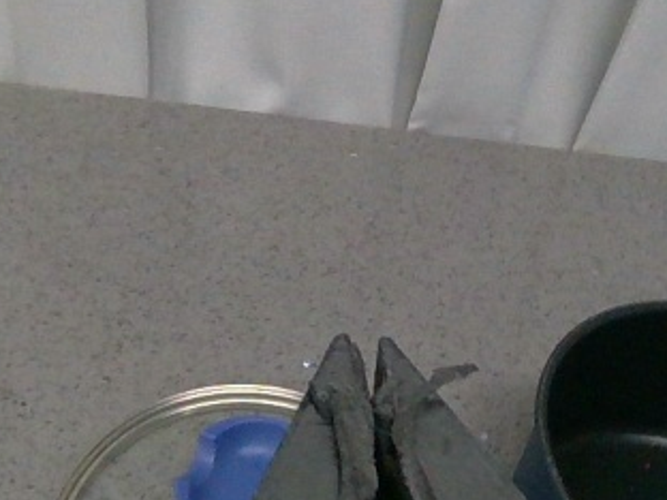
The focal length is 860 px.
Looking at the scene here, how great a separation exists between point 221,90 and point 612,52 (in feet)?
0.933

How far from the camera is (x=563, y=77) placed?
2.053ft

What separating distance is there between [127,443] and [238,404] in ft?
0.187

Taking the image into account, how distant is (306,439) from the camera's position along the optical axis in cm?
8.1

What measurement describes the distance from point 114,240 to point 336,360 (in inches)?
17.13

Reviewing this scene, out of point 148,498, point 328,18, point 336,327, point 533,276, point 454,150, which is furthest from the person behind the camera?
point 454,150

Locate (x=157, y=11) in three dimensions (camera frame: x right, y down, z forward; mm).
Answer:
(-129, -174, 607)

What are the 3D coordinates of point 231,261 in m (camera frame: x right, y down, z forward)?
(-0.061, 0.007, 0.507)

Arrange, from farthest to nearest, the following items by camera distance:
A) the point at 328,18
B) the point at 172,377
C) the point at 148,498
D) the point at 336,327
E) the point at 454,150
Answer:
the point at 454,150 → the point at 328,18 → the point at 336,327 → the point at 172,377 → the point at 148,498

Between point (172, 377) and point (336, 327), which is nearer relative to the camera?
point (172, 377)

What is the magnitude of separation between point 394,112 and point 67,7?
0.252m

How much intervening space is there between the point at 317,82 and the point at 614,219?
229 mm

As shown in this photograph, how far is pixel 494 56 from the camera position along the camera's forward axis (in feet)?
1.974

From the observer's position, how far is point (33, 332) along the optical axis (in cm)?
44.5

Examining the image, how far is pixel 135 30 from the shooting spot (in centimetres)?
60.4

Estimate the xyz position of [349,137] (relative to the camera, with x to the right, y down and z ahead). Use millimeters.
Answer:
(11, -83, 631)

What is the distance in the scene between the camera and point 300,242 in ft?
1.739

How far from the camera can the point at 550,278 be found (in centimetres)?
53.3

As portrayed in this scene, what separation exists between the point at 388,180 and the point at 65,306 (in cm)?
24.1

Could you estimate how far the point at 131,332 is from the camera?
454mm

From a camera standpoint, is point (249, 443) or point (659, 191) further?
point (659, 191)

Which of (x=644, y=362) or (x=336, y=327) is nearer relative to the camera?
(x=644, y=362)

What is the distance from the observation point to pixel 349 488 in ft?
0.245
